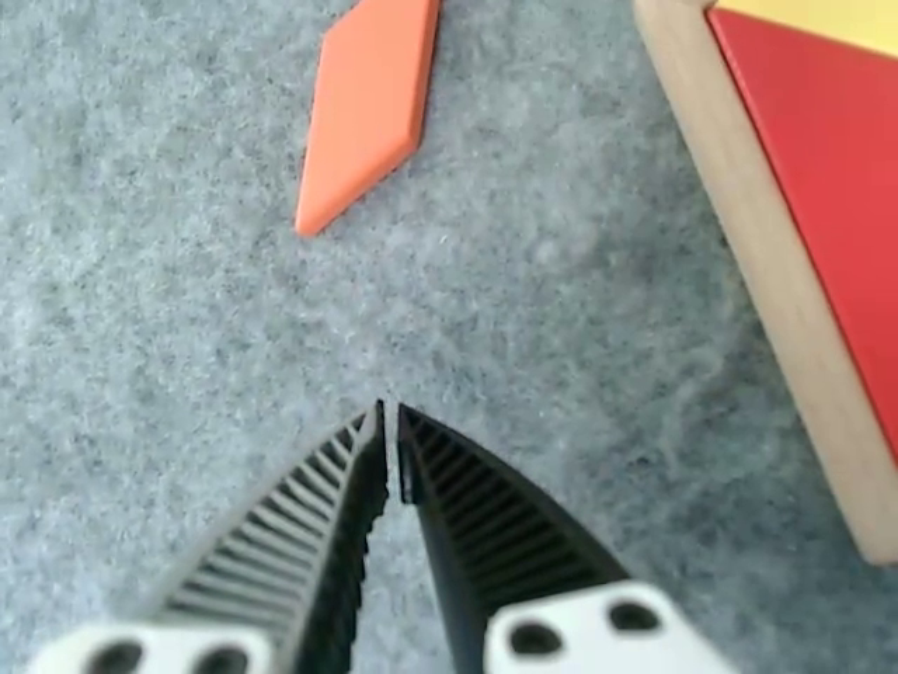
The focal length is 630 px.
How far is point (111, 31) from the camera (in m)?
0.174
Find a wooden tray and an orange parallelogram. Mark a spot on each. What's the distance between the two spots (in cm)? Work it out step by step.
Wooden tray: pixel (737, 226), depth: about 12.1 cm
Orange parallelogram: pixel (368, 106), depth: about 14.3 cm
Difference across the image: about 8.0 cm
Depth difference = 14.3 - 12.1 = 2.2 cm
Straight-line distance = sqrt(difference across the image^2 + depth difference^2) = sqrt(8.0^2 + 2.2^2) = 8.3 cm
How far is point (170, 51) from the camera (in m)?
0.168
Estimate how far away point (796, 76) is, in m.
0.118
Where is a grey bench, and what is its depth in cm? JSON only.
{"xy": [561, 280], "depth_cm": 13.7}
